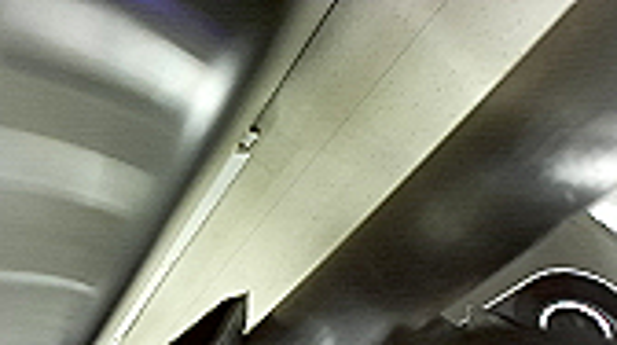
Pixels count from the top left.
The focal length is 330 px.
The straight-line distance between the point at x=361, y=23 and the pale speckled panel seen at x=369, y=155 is twenty-nine centimetres.
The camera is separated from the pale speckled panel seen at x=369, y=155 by seventy-nine centimetres.
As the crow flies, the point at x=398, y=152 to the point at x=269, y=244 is forty-five centimetres.
